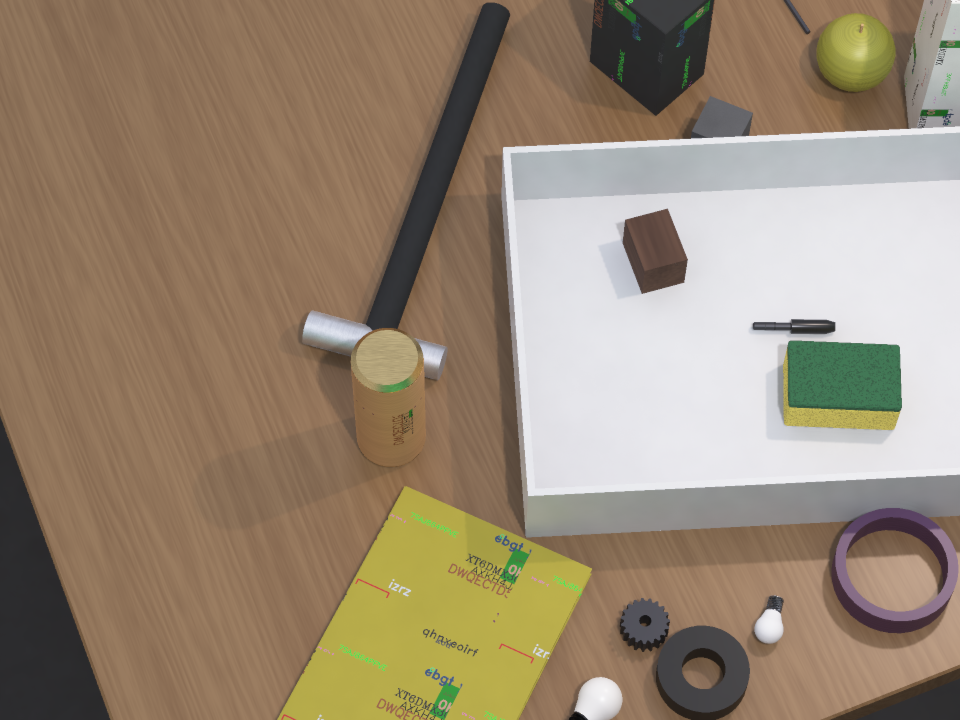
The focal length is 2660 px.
- camera depth of the gear at (x=641, y=632): 1.95 m
- camera-to-plug at (x=799, y=326) distance: 2.08 m
- the point at (x=239, y=243) z-depth: 2.12 m
- depth at the hammer at (x=422, y=204): 2.11 m
- depth reading for the point at (x=354, y=222): 2.13 m
- depth of the point at (x=791, y=443): 2.04 m
- the point at (x=884, y=234) z distance from camera: 2.13 m
